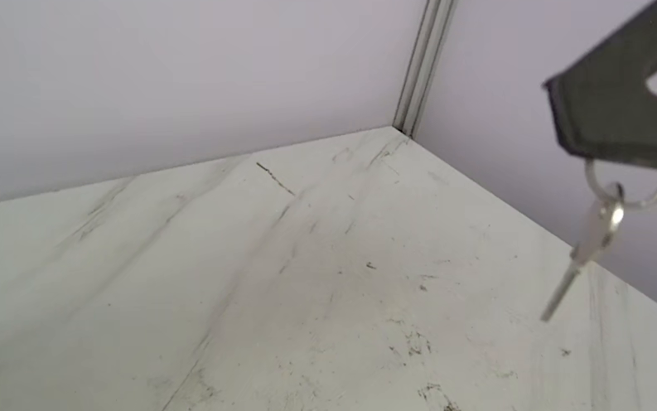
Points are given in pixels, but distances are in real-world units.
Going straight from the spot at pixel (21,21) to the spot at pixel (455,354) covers 446 millimeters.
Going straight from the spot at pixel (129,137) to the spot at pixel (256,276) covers 207 millimeters.
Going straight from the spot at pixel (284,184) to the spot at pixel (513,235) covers 285 millimeters.
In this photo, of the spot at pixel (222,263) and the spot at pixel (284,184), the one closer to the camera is the spot at pixel (222,263).
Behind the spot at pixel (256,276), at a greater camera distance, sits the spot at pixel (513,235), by 166 millimeters.
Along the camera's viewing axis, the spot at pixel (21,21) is 478 millimeters out.
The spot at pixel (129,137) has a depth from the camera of 597 millimeters.
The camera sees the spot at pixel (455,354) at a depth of 483 millimeters.
